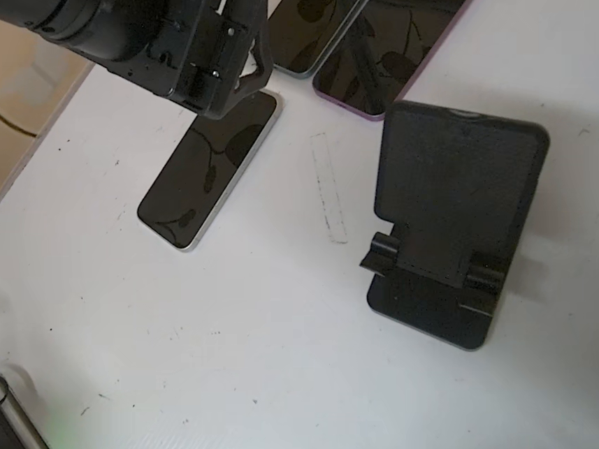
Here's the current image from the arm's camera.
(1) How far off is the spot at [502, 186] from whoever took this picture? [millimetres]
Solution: approx. 244 millimetres
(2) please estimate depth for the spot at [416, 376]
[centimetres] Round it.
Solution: approx. 31 centimetres
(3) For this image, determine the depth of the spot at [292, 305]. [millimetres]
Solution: approx. 345 millimetres
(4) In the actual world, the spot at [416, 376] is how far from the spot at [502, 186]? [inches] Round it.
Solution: approx. 5 inches
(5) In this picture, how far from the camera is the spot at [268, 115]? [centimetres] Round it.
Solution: approx. 40 centimetres
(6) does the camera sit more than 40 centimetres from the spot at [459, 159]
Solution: no
